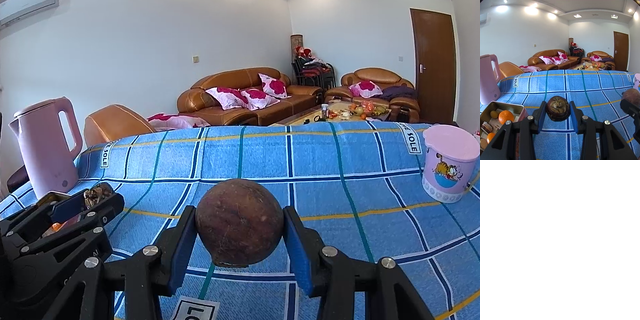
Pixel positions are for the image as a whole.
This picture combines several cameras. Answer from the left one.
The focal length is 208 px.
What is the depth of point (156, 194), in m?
0.311
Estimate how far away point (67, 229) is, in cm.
9.5
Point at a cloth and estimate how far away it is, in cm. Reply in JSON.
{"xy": [337, 194], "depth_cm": 25.3}
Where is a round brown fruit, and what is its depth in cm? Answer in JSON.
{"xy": [239, 222], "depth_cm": 9.3}
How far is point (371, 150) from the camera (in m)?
0.282
